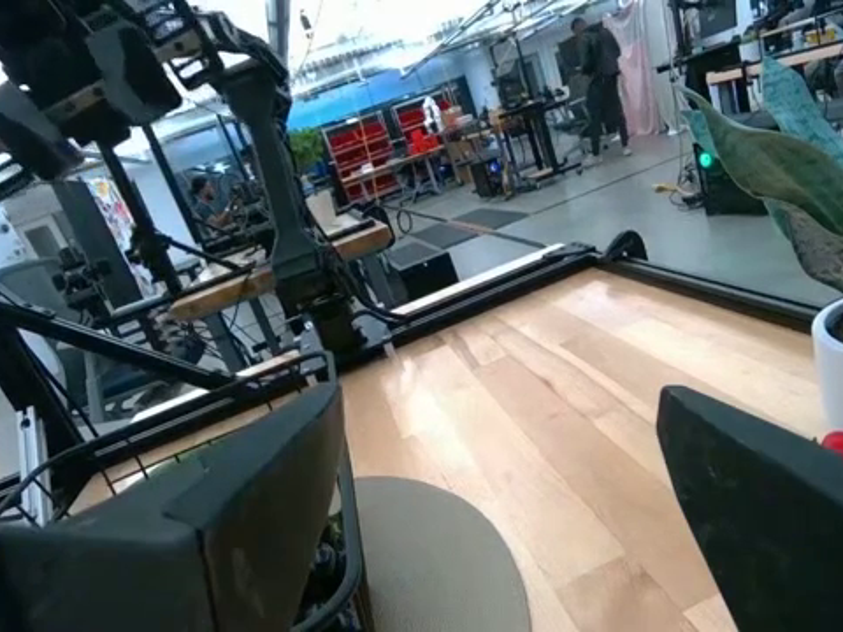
Q1. Relative to the gripper's current aim, how far over and up or down is the green leaf near 780,169 (centimeters)?
A1. right 15.1 cm and up 2.5 cm

